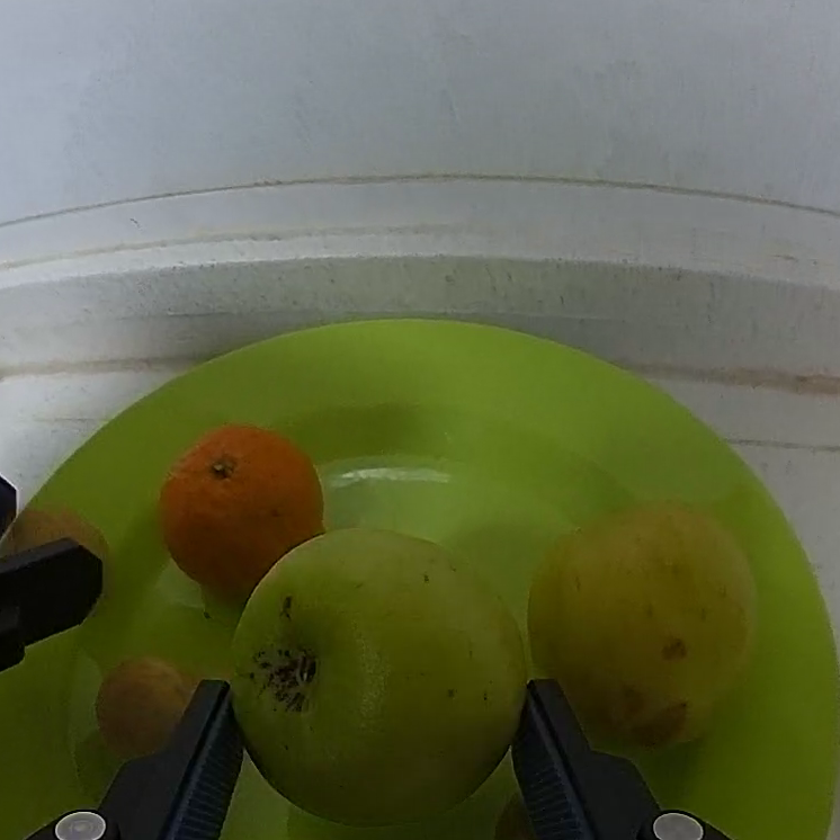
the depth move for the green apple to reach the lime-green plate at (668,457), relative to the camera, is farther
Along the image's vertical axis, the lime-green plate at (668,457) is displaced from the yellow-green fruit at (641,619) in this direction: up.
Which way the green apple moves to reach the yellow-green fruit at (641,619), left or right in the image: right.
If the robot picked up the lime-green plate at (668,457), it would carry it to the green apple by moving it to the left in the frame.
